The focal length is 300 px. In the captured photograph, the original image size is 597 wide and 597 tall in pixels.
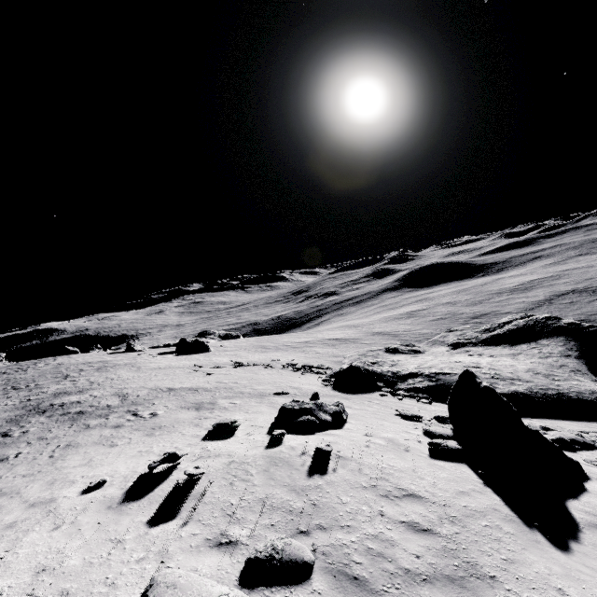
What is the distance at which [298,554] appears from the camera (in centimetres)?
506

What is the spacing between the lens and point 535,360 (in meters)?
26.2

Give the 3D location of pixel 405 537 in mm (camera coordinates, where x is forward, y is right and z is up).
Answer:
(5746, 2056, -4606)

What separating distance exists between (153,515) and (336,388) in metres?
18.0

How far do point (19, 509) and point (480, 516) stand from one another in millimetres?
11415

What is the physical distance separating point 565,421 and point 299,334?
55881mm

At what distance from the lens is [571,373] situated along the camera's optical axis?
75.0 ft

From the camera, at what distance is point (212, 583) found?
433cm

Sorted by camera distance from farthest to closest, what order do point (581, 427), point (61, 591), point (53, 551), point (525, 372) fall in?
point (525, 372), point (581, 427), point (53, 551), point (61, 591)

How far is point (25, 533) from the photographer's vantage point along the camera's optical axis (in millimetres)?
6305

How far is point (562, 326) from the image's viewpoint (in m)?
30.6

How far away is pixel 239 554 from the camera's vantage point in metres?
5.28

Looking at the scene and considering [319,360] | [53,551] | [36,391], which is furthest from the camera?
[319,360]

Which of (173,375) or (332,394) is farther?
(173,375)

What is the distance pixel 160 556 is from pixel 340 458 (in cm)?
501

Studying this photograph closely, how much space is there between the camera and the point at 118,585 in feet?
15.2

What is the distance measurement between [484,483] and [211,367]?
29031mm

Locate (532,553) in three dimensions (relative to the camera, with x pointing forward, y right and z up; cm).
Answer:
(558, 437, -477)

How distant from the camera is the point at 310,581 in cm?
474

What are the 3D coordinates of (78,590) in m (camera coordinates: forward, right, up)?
(4.54, -3.34, -4.45)

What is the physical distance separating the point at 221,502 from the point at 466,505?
568cm

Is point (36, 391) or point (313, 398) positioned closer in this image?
point (313, 398)

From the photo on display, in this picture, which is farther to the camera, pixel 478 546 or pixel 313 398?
pixel 313 398
